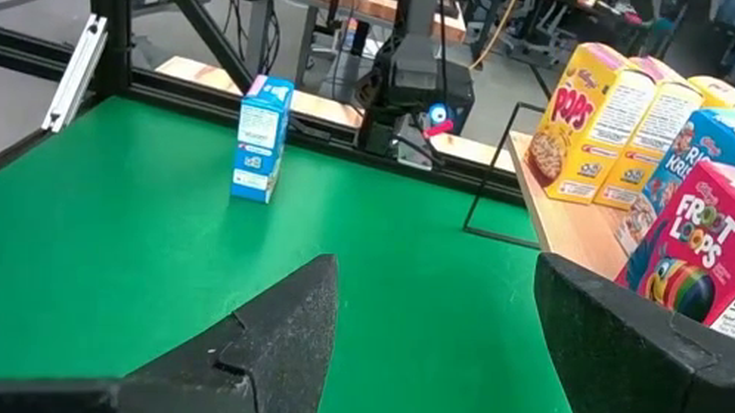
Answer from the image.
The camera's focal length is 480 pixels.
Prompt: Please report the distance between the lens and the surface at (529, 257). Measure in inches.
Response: ~23.6 in

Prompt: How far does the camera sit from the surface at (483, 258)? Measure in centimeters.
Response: ~57.3 cm

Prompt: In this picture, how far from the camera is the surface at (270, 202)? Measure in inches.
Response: ~22.2 in

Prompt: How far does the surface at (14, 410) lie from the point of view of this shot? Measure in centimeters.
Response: ~3.6 cm

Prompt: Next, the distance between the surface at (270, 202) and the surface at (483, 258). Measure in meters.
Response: ~0.260 m

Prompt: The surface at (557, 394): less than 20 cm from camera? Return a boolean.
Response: false

